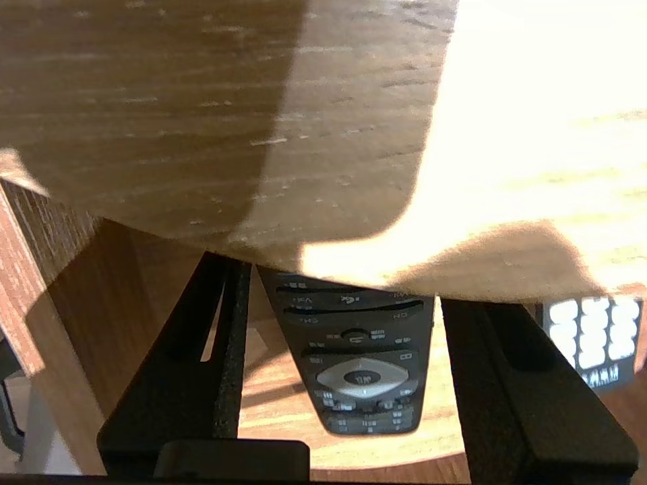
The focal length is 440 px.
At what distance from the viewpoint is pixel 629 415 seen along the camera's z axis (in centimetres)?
22.8

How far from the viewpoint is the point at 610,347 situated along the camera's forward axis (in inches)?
8.32

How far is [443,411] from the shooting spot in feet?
0.763

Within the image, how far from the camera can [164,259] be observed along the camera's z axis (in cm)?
16.6

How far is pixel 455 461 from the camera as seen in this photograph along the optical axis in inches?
9.93

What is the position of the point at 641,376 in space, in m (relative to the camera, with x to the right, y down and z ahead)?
(0.168, 0.071, 0.233)

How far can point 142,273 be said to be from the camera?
164 millimetres

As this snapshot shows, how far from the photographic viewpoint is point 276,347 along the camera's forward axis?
194mm

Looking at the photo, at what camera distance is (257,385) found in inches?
7.98

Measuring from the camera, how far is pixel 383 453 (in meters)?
0.244

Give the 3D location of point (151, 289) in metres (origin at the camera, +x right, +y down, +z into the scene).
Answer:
(-0.067, 0.018, 0.169)

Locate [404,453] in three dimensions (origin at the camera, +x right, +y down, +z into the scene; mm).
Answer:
(46, 119, 247)
